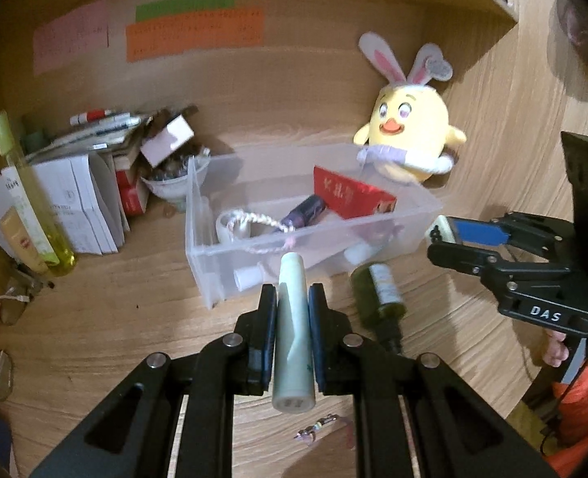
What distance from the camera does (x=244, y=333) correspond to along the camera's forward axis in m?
0.09

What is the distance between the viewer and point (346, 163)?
0.36 metres

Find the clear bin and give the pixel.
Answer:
(211, 246)

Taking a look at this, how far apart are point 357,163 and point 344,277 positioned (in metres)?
0.19

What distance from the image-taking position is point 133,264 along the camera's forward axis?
253 millimetres

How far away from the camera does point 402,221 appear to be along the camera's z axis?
0.766 ft

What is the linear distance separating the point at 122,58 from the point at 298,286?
391 mm

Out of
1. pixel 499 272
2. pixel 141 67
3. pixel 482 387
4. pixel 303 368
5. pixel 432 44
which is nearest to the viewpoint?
pixel 303 368

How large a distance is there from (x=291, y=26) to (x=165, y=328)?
17.15 inches

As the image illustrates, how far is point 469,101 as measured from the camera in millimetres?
307

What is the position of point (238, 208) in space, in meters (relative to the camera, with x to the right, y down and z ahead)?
(-0.076, -0.041, 0.337)

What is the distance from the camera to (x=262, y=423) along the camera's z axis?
151 mm

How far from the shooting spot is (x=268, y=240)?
18.9cm

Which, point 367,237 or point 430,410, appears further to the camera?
point 367,237

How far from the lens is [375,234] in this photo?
235 millimetres

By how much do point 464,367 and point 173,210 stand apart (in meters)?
0.40

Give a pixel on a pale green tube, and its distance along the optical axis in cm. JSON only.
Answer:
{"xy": [292, 324], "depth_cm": 10.2}

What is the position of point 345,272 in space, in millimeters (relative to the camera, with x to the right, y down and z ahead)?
(55, 37, 267)

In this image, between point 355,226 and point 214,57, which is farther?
point 214,57
